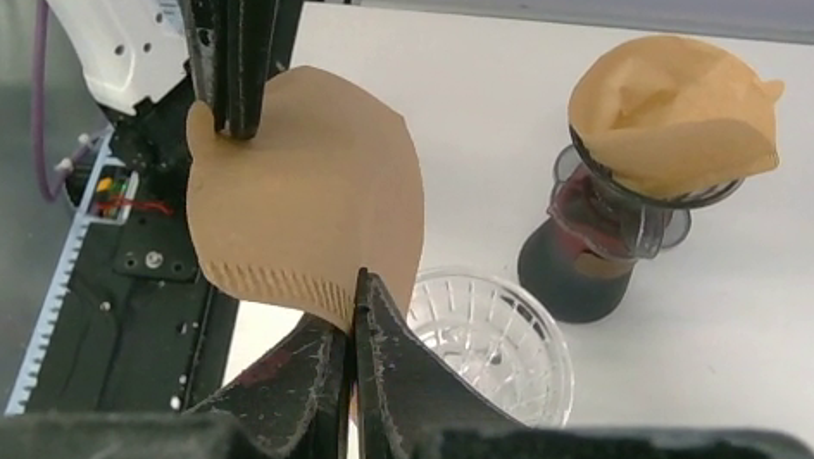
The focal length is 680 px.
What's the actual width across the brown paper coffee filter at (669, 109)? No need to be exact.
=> Looks like 0.11 meters.
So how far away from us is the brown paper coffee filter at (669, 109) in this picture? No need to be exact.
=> Depth: 0.42 meters.
